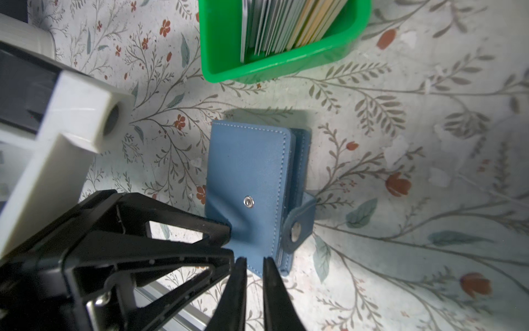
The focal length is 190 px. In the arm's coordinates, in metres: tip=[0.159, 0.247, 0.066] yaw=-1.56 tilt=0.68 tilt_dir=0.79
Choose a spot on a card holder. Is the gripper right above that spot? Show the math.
Card holder: at (258, 200)
Spot straight below the gripper: (279, 241)
Offset right in the image ≈ -0.015 m
Offset up in the image ≈ 0.025 m
Image right, in the arm's axes = (cos(yaw), sin(yaw)) = (cos(-1.56), sin(-1.56)) = (0.011, -1.000)
Image up, in the arm's axes = (-sin(yaw), cos(yaw)) = (1.000, 0.011)
Move = offset right × image right + offset up × image up = -0.015 × (0.011, -1.000) + 0.025 × (1.000, 0.011) = (0.025, 0.015) m
Target = tip + move = (0.159, 0.247) + (0.025, 0.015) = (0.184, 0.262) m
Length of the move = √(0.025² + 0.015²) = 0.029 m
Lined up (within 0.02 m)? 0.029 ≥ 0.02, so no
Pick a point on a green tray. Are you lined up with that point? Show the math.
Green tray: at (221, 13)
Spot straight below the gripper: (279, 241)
Offset right in the image ≈ -0.035 m
Offset up in the image ≈ 0.147 m
Image right, in the arm's axes = (cos(yaw), sin(yaw)) = (cos(-1.56), sin(-1.56)) = (0.011, -1.000)
Image up, in the arm's axes = (-sin(yaw), cos(yaw)) = (1.000, 0.011)
Move = offset right × image right + offset up × image up = -0.035 × (0.011, -1.000) + 0.147 × (1.000, 0.011) = (0.147, 0.037) m
Target = tip + move = (0.159, 0.247) + (0.147, 0.037) = (0.306, 0.284) m
Length of the move = √(0.147² + 0.037²) = 0.152 m
Lined up (within 0.02 m)? 0.152 ≥ 0.02, so no
